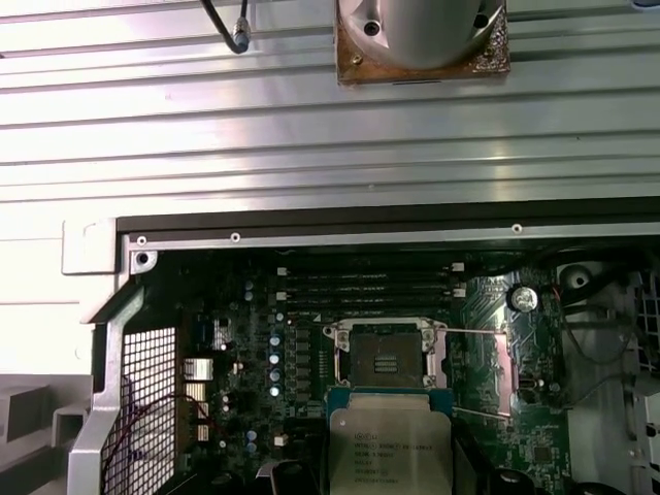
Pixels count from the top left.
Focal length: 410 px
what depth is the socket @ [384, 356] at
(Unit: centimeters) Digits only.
33.5
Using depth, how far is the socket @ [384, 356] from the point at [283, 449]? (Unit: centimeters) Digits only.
11.1
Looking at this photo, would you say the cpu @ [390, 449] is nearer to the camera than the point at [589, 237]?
Yes
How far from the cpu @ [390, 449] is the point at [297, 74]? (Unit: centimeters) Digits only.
35.6
